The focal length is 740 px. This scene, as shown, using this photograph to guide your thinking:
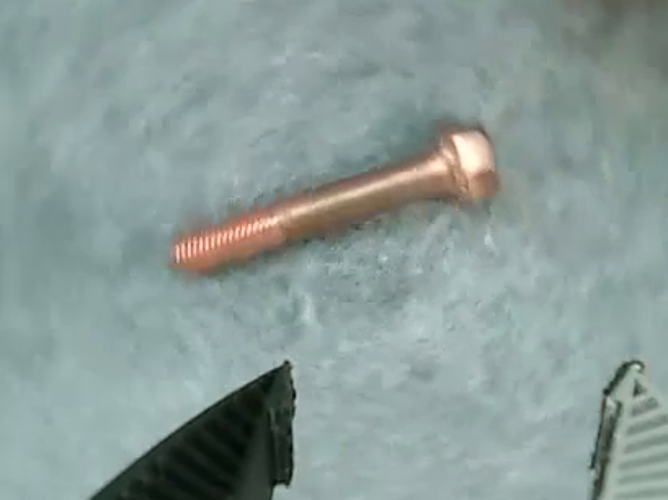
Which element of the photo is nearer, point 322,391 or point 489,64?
point 489,64

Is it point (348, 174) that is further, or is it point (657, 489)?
point (348, 174)

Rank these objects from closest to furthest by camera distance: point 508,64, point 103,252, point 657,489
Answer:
point 657,489 → point 508,64 → point 103,252

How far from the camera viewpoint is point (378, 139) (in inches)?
6.61

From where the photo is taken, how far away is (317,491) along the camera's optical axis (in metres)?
0.191

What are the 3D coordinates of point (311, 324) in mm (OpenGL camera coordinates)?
(-6, -18, -180)

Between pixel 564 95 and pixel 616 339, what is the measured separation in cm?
5.8

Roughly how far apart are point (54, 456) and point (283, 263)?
8.4 cm

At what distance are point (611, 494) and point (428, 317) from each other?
0.285ft

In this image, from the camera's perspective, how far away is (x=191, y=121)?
0.562ft

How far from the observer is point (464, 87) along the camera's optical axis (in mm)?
163

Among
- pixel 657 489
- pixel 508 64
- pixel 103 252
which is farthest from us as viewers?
pixel 103 252

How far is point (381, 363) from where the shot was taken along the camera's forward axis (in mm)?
181

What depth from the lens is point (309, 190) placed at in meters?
0.172

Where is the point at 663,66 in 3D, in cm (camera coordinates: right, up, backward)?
(7.0, 3.9, -15.8)

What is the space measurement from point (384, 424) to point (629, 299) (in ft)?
0.216

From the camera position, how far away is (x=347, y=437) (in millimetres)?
186

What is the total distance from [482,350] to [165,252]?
80 mm

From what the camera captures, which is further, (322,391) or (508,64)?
(322,391)

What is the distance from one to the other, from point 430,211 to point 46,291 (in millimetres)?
98

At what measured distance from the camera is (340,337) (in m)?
0.180

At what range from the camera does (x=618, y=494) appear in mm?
92

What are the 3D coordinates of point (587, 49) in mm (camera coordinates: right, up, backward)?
(54, 43, -159)
